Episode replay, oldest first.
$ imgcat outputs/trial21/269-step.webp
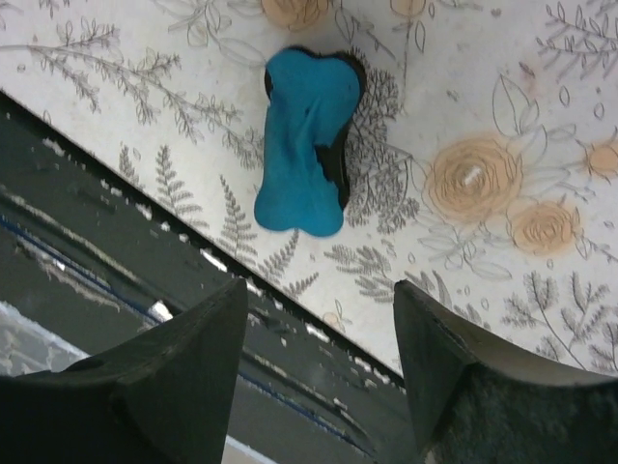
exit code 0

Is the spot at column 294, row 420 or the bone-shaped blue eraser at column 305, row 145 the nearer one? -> the bone-shaped blue eraser at column 305, row 145
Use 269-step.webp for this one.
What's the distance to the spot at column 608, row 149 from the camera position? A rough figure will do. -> 0.17 metres
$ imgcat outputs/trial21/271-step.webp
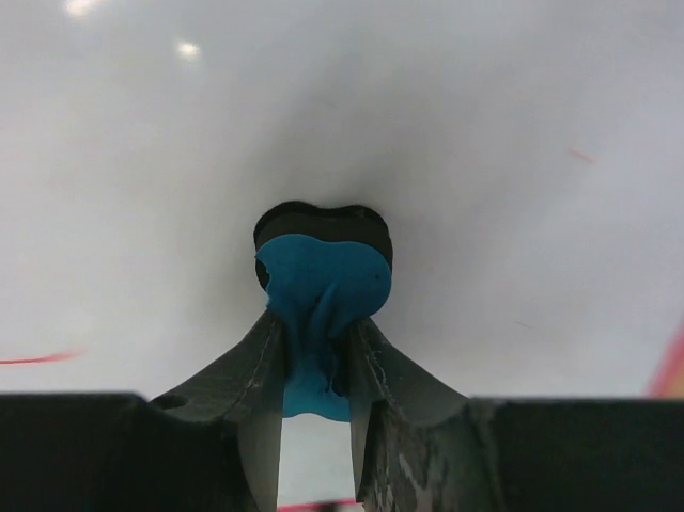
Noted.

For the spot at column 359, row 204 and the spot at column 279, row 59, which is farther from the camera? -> the spot at column 359, row 204
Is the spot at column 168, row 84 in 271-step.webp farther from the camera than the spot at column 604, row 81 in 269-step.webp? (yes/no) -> no
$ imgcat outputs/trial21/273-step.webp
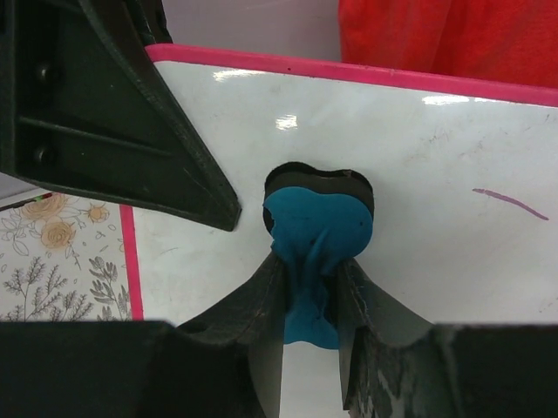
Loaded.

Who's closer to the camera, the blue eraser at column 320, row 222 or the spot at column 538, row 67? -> the blue eraser at column 320, row 222
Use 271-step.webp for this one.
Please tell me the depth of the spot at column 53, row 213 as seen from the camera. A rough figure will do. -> 0.12 metres
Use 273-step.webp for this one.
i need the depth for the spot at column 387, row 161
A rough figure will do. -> 0.14 metres
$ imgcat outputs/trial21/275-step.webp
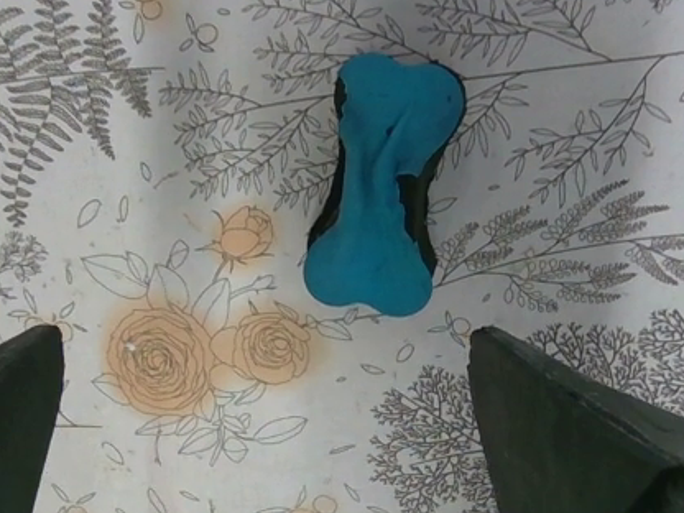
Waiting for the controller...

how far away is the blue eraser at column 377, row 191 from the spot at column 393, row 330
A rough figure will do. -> 0.06 metres
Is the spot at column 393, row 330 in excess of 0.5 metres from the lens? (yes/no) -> no
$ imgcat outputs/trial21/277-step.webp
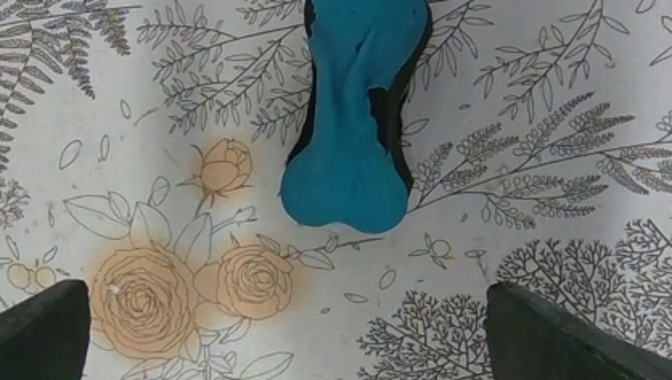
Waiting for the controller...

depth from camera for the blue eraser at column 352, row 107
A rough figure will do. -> 0.20 metres
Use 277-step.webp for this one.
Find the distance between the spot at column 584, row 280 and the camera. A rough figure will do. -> 0.22 metres
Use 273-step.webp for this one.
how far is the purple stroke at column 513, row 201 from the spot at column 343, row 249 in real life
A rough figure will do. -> 0.07 metres
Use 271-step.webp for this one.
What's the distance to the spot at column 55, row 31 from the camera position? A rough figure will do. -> 0.10 metres
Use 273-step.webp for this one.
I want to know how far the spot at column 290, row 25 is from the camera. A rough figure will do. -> 0.39 metres
